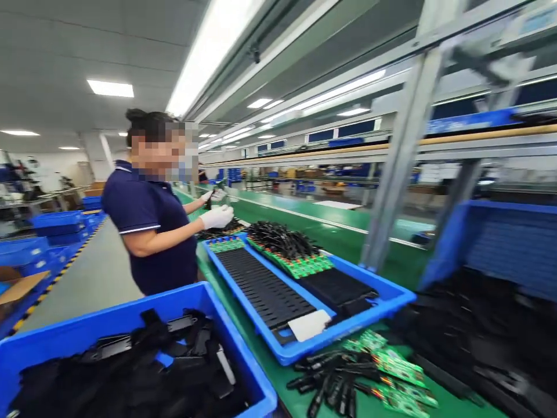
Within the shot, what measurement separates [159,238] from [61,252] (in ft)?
8.111

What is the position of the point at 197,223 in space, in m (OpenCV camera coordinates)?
(-0.247, 0.061, 0.520)

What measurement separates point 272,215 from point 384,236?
1.011 meters

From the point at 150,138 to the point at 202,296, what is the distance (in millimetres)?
666

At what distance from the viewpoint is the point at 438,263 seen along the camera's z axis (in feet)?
1.847

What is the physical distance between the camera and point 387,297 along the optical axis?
0.547 meters

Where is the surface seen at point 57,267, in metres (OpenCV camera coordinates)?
(-2.250, 0.810, 1.368)

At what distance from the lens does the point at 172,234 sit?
1.571 feet

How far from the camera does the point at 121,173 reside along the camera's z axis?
0.424m

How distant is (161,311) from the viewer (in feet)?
1.497

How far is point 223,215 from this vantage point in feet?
1.852

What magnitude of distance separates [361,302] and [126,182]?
73.5cm

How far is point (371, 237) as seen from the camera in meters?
0.577

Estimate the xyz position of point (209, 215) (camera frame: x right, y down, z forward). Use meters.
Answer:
(-0.214, 0.028, 0.542)

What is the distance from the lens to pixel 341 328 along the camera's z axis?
0.385 meters

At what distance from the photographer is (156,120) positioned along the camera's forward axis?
1.588ft
